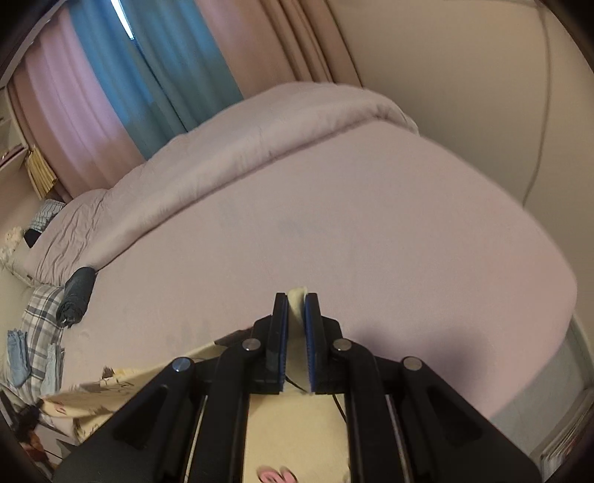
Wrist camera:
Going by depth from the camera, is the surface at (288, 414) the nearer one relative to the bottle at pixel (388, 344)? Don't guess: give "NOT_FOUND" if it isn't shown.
NOT_FOUND
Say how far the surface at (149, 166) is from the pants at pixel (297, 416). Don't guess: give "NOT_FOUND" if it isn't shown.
~132.0 cm
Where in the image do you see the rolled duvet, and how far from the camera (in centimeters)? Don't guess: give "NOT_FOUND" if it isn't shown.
(223, 155), 59.9 cm
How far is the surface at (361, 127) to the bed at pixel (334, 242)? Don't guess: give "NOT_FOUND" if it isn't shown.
I get 42.6 cm.
